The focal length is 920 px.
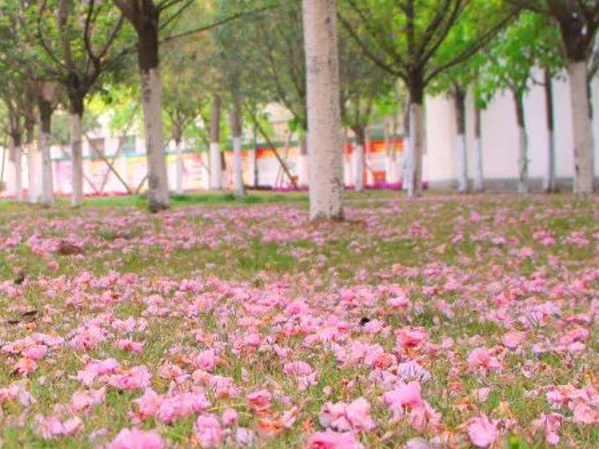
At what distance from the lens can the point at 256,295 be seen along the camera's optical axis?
5.43m

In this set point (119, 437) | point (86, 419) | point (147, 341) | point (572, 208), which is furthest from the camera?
point (572, 208)

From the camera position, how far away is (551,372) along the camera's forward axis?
3.51 metres

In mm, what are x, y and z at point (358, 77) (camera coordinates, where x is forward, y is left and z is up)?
(29324, -1784, 4628)

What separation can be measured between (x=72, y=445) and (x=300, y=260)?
530 cm

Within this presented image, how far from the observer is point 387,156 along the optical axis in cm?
5474

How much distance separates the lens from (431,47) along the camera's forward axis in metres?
25.4

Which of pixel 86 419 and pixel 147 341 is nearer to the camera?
pixel 86 419

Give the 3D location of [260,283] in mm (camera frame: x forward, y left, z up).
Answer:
(6180, 267, -390)

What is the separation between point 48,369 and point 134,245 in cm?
582

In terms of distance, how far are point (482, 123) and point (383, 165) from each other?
26.3 metres

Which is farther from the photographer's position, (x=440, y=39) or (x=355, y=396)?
(x=440, y=39)

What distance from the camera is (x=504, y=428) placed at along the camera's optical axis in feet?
8.82

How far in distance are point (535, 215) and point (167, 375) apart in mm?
10603

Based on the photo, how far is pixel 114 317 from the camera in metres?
4.52

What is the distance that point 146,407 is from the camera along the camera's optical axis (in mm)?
2652

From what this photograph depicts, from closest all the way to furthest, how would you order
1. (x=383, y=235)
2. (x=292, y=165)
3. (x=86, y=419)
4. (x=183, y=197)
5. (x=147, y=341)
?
(x=86, y=419)
(x=147, y=341)
(x=383, y=235)
(x=183, y=197)
(x=292, y=165)

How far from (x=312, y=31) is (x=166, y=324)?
23.9 ft

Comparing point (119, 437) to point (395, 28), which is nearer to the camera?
point (119, 437)

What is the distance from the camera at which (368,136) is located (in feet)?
209

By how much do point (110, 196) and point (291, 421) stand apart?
3864 centimetres

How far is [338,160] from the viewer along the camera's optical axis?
38.2 feet

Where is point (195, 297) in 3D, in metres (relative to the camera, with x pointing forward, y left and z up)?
(5.35, 0.61, -0.43)
